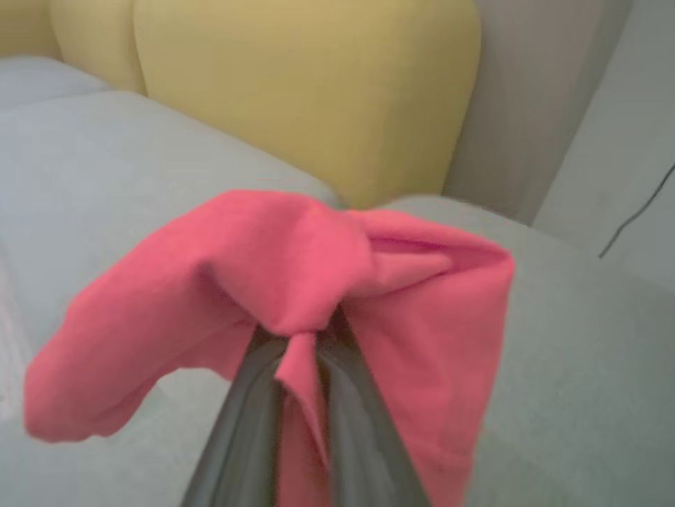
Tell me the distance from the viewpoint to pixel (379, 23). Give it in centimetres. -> 58.8 cm or so.
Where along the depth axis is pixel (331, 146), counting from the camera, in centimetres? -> It's 72.9 cm away.
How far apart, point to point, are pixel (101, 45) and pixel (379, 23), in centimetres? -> About 144.9 cm apart.
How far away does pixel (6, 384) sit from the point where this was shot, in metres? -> About 0.623 m from the camera.
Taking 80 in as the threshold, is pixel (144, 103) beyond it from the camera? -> no
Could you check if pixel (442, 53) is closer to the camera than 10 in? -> no
